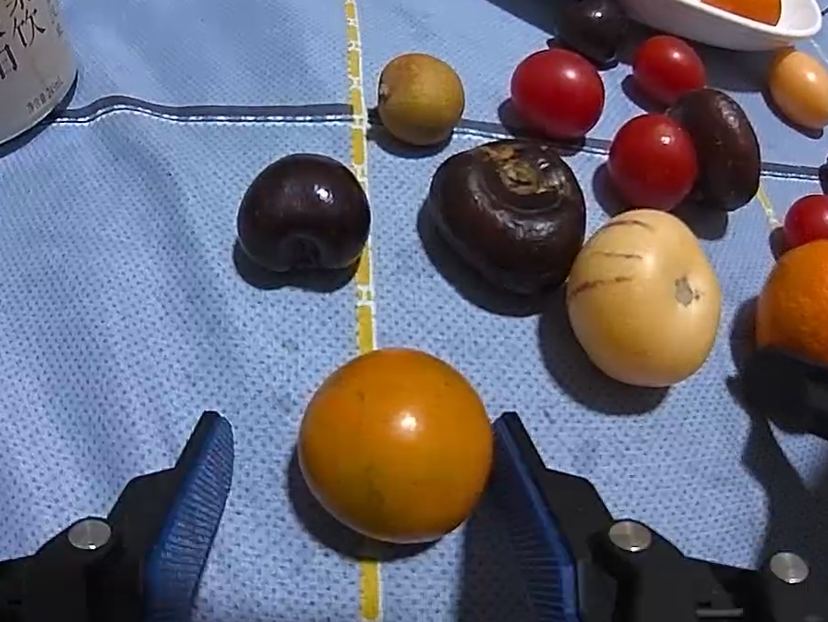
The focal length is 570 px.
1. I need the smooth orange fruit @ <394, 433> at the tomato @ <553, 87>. Do I move it left or right in the picture?
right
2. Suppose the fingers open to 8.2cm. Is the smooth orange fruit @ <394, 433> too wide to slip between them?
nope
3. Is the smooth orange fruit @ <394, 433> supposed to come closer to the camera or go farther from the camera to get to the tomato @ <553, 87>?
farther
